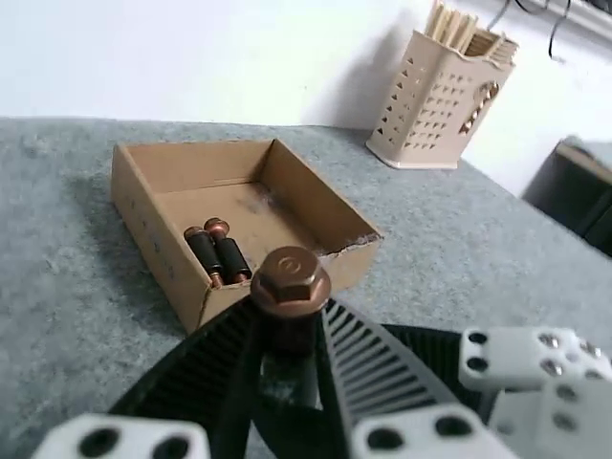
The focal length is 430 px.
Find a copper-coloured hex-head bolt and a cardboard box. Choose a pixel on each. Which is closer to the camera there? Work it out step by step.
Copper-coloured hex-head bolt: pixel (292, 284), depth ≈ 11.3 cm
Cardboard box: pixel (168, 186), depth ≈ 37.6 cm
Depths: 11.3 < 37.6
Closer: copper-coloured hex-head bolt
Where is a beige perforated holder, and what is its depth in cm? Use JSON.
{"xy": [443, 93], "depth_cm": 55.5}
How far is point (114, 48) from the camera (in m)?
0.428
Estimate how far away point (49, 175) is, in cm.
35.9
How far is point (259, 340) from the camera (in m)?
0.114
